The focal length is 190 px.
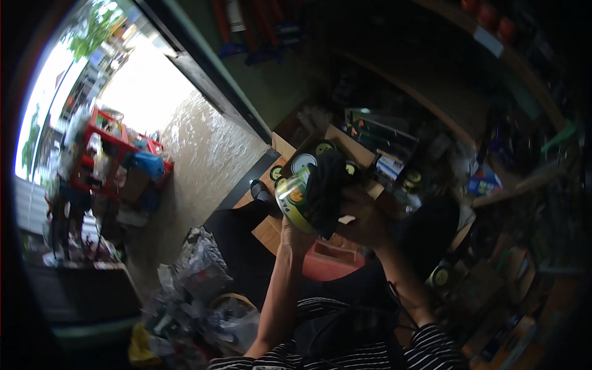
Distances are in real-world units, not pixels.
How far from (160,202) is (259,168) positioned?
951 millimetres

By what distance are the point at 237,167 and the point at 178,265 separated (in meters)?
0.83

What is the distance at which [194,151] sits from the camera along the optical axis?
1.38 meters

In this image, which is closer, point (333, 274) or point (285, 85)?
point (333, 274)

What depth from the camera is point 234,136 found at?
1331mm

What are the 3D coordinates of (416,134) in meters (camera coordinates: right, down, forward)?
(0.516, -0.262, 0.755)

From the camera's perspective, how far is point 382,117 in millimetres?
782

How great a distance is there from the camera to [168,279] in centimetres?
82.7

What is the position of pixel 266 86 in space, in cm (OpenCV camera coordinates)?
(-17.3, -45.2, 72.7)

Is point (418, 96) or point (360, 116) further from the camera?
point (360, 116)

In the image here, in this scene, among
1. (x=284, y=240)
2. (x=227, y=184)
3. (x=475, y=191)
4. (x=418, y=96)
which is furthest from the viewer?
(x=227, y=184)

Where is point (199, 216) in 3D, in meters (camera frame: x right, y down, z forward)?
(-0.781, 0.193, 1.229)

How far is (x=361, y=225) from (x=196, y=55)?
72.3 cm

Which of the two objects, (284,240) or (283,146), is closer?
(284,240)

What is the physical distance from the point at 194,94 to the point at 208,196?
124.8 cm

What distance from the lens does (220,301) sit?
2.749 ft

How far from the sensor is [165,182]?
1275mm

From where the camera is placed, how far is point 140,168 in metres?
1.03

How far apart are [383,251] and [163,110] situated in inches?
96.85

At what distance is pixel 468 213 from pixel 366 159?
2.047 ft

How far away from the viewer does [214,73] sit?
539mm

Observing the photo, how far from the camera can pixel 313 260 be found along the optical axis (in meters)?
0.58

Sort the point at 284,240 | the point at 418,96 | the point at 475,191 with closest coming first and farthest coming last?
the point at 284,240
the point at 418,96
the point at 475,191
